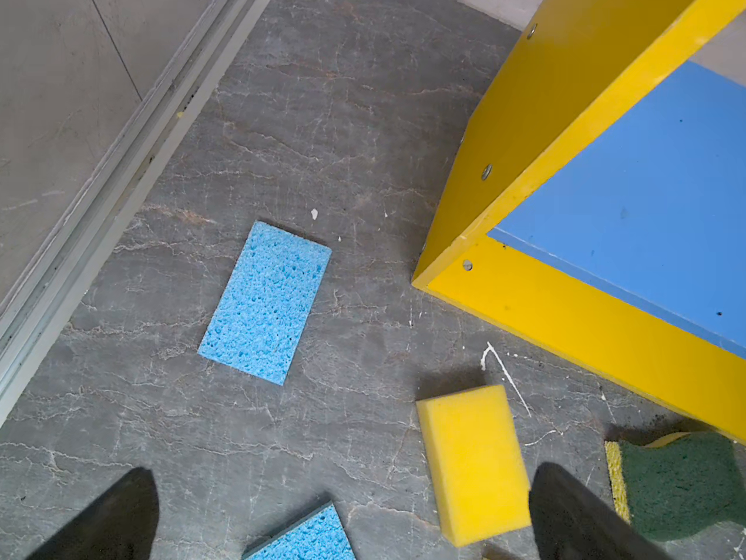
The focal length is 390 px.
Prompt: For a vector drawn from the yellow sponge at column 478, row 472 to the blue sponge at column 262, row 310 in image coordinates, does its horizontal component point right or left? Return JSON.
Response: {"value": "left"}

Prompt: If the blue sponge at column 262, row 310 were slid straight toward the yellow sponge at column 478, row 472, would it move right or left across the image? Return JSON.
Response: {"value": "right"}

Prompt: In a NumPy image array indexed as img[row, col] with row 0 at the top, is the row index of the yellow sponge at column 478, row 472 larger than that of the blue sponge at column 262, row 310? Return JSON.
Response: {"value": "yes"}

